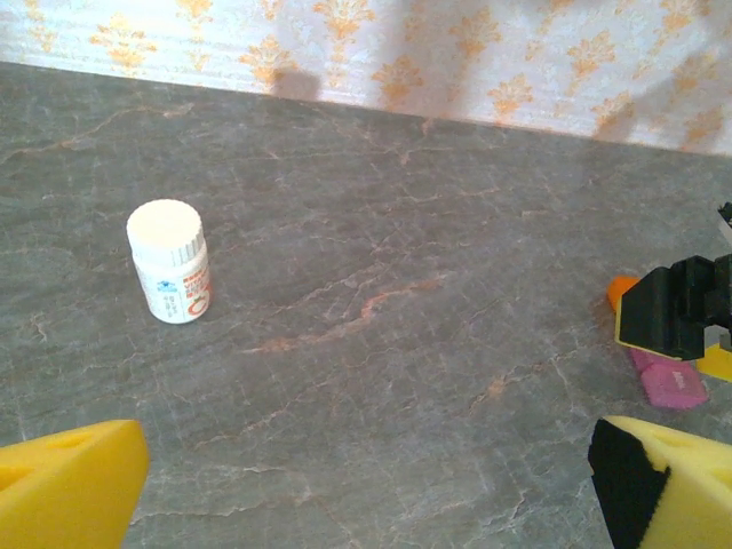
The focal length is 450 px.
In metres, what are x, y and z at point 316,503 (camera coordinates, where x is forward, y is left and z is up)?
(0.266, 0.026, -0.136)

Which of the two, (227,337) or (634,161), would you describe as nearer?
(227,337)

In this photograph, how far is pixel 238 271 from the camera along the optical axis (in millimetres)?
352

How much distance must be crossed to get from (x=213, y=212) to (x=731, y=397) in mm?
467

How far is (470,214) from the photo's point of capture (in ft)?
1.47

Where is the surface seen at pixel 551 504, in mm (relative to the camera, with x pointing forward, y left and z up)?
(293, -126, -151)

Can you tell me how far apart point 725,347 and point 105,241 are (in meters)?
0.43

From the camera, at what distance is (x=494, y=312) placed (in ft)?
1.25

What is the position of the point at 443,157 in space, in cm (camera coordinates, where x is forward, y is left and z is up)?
(49.7, -9.2, 13.1)

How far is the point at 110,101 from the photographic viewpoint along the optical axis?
1.451 feet

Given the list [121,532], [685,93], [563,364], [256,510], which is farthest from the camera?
[685,93]

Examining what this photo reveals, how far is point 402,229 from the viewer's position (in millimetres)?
417

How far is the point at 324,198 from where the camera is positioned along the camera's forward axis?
1.381 ft

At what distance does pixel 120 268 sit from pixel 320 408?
18.2 cm

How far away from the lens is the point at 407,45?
0.48m

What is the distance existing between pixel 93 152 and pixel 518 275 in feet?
1.31

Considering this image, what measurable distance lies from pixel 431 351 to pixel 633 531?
0.875 feet

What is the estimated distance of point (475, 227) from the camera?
44.0cm

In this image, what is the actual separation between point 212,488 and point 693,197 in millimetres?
623

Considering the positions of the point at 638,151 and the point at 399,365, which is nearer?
the point at 399,365

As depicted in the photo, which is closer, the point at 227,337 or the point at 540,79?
the point at 227,337

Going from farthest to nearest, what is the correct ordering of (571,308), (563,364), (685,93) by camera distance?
(685,93), (571,308), (563,364)

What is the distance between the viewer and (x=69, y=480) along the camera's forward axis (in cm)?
7.2
